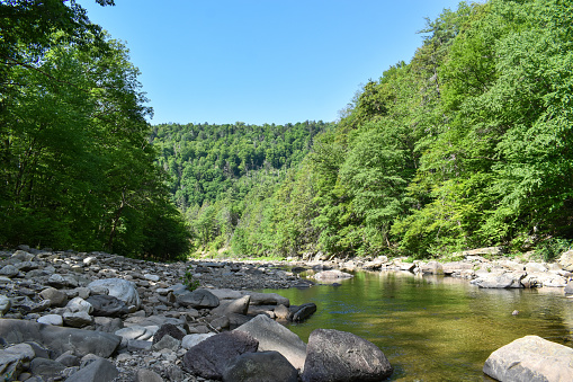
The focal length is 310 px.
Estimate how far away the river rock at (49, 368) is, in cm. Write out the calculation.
Opposite edges: (31, 361), (63, 369)
Physical size ~ 36.1 cm
Size in the image = sqrt((63 - 31)**2 + (369 - 361)**2) = 33 px
Distance = focal length * physical size / size in the image = 310 * 36.1 / 33 = 339.1 cm
